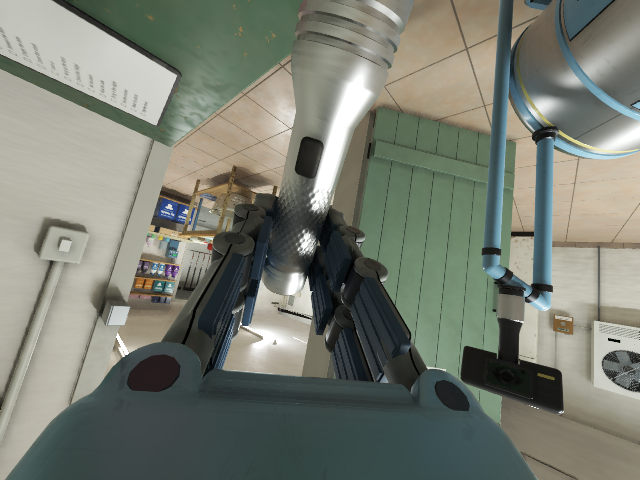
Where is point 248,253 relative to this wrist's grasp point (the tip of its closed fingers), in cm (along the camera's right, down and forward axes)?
(-1.0, -0.1, -5.7)

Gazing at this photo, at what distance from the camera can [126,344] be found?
278.6 centimetres

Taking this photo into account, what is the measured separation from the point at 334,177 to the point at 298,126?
1.16 inches

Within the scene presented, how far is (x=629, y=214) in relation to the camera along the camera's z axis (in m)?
2.319

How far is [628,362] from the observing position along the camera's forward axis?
8.830ft

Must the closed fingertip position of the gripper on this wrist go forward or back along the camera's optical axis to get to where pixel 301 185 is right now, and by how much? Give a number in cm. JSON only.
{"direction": "back", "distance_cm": 2.4}

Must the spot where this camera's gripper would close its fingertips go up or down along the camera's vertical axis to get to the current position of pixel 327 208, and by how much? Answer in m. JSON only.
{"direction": "up", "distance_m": 0.023}

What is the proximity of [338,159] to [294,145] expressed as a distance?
0.022 meters

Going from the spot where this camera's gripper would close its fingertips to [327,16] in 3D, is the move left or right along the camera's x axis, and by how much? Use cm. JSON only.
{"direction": "right", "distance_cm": 1.9}

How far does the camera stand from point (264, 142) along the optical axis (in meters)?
2.236

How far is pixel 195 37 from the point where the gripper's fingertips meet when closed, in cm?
33.0

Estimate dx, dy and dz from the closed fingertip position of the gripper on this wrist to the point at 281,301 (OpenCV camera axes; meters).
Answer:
(-1.042, 1.684, 6.649)

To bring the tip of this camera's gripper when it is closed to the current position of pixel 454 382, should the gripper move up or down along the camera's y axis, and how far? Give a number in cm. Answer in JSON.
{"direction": "down", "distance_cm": 2.9}

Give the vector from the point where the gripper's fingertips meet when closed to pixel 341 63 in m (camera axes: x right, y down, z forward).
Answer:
(0.024, -0.072, -0.055)

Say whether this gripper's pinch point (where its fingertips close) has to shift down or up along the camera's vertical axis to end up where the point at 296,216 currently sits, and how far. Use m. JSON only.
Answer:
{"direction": "up", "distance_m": 0.018}

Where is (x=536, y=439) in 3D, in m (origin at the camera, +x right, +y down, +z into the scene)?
(2.043, 1.882, 2.334)

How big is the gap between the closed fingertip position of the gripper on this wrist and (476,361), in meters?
0.529

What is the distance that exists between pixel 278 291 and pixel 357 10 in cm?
13.8

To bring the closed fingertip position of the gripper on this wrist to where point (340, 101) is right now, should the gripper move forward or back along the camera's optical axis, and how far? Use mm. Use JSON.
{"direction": "back", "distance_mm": 45}

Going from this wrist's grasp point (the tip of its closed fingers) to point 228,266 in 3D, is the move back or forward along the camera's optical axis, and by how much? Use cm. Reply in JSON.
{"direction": "back", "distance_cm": 7.0}
